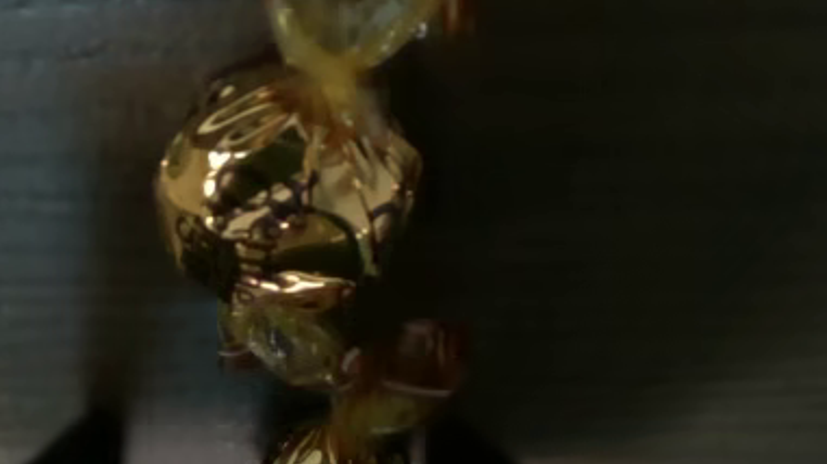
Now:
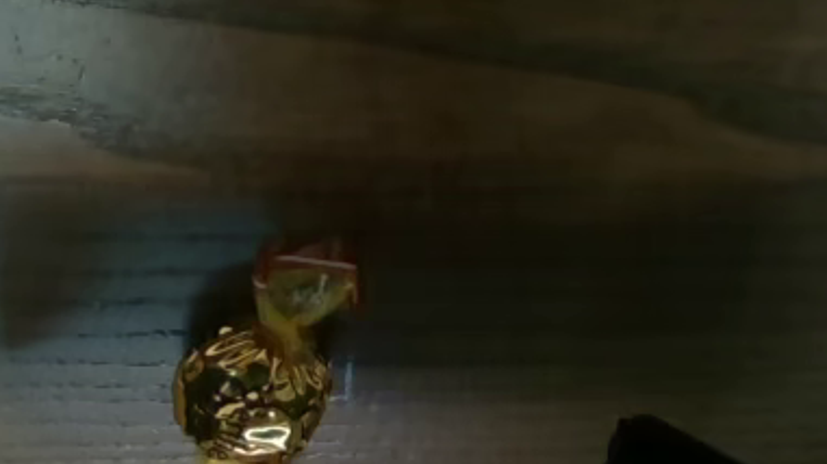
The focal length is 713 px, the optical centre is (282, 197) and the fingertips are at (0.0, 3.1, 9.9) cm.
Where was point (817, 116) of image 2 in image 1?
out of view
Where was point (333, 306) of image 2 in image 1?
[413, 28]
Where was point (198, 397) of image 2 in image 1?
[192, 205]
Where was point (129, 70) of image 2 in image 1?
out of view
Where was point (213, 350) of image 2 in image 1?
[210, 124]
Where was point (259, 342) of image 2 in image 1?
[286, 103]
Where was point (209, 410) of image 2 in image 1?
[212, 226]
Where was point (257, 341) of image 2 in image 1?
[282, 102]
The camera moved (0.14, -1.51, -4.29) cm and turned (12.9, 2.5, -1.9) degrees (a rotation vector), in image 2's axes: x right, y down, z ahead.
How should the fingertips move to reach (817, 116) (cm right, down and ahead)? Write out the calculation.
Same point in image 1: out of view, so can't triangulate
Estimated depth ≈ 10.2 cm
Right of the camera = (x - centre x) * depth / focal length = (817 - 282) * 10.2 / 713 = 7.7 cm
Down from the camera = (y - centre y) * depth / focal length = (116 - 197) * 10.2 / 713 = -1.2 cm
From the fingertips = (right, down, depth) - fingertips = (7.7, -1.2, 10.2) - (0.0, 3.1, 9.9) = (7.7, -4.3, 0.3) cm
Between the fingers? no
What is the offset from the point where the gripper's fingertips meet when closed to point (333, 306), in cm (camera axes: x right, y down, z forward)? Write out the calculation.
Same point in image 1: (413, 28)
Lens distortion: small
With the camera's turn undone = (413, 28) rotated by (-12.9, -2.5, 1.9) degrees = (381, 196)
Parallax in y = 196 - 306 = -110 px
Pixels from centre = 196 - 197 = -1 px
Depth = (focal length * move down - pixels from centre * move ahead) / parallax = (713 * (-1.51) - (-1) * (-4.29)) / (-110) = (-1076.63 - 4.29) / (-110) = -1080.92 / (-110) = 9.8 cm
Right of the camera = (x - centre x) * depth / focal length = (333 - 282) * 9.8 / 713 = 0.7 cm
Down from the camera = (y - centre y) * depth / focal length = (306 - 197) * 9.8 / 713 = 1.5 cm
From the fingertips = (right, down, depth) - fingertips = (0.7, 1.5, 9.8) - (0.0, 3.1, 9.9) = (0.7, -1.6, -0.1) cm
Between the fingers? maybe
